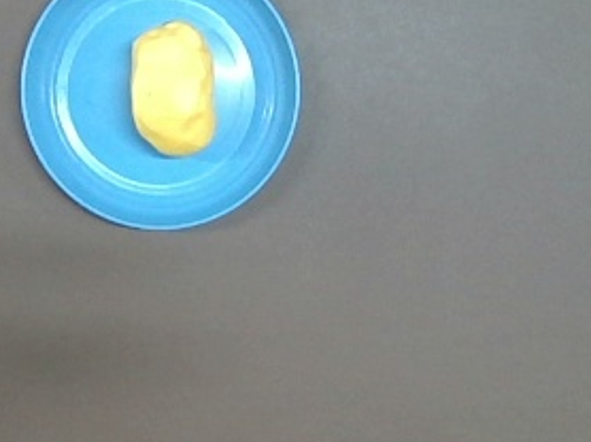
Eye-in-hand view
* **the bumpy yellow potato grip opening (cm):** 5.5
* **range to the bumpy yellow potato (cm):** 55.2
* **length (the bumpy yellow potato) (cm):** 9.1
